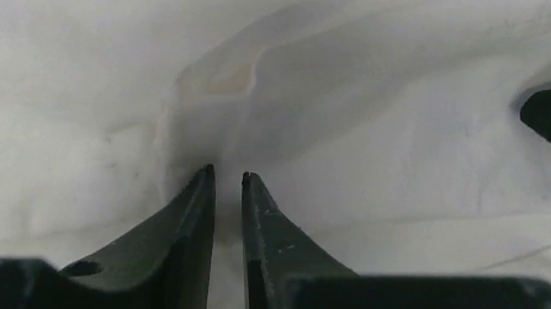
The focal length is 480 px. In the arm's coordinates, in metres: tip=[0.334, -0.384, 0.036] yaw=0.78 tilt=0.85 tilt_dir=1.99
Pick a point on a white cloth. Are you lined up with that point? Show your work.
White cloth: pixel (69, 42)
Where the gripper would land if lowered vertically: (216, 174)
Error right in the image ≈ -0.045 m
Error up in the image ≈ 0.043 m
Image right, in the arm's axes = (cos(yaw), sin(yaw)) = (cos(0.78), sin(0.78)) = (0.711, 0.703)
Image up, in the arm's axes = (-sin(yaw), cos(yaw)) = (-0.703, 0.711)
Move = error right × image right + error up × image up = -0.045 × (0.711, 0.703) + 0.043 × (-0.703, 0.711) = (-0.062, -0.001) m
Goal = tip + move = (0.334, -0.384) + (-0.062, -0.001) = (0.272, -0.385) m
Length of the move = √((-0.062)² + (-0.001)²) = 0.062 m
Lined up (within 0.02 m)? 0.062 ≥ 0.02, so no
